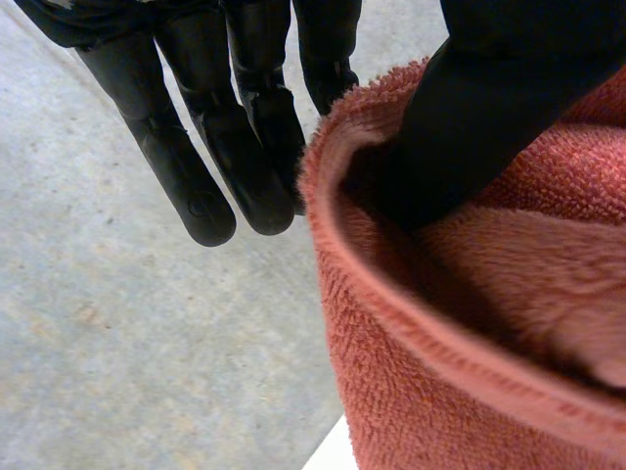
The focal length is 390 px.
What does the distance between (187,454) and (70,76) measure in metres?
0.61

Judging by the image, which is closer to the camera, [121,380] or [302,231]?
[121,380]

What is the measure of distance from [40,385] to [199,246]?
28.9 centimetres

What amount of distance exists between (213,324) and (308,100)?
0.43m

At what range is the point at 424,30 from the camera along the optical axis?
81.0cm

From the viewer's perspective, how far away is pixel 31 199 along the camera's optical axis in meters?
0.56

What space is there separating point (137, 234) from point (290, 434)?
0.40 metres

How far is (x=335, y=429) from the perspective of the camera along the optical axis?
2.050 ft

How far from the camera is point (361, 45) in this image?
761mm

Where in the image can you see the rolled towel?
(469, 324)

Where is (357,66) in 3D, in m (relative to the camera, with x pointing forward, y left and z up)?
(0.752, -0.085, 0.338)

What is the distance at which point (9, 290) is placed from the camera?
0.54 m

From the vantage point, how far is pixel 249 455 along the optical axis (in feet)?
1.95

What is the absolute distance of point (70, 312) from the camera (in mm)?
556

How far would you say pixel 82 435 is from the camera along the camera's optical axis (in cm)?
53.8

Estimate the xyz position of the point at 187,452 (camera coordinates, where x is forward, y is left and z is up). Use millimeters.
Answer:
(571, 190, -322)
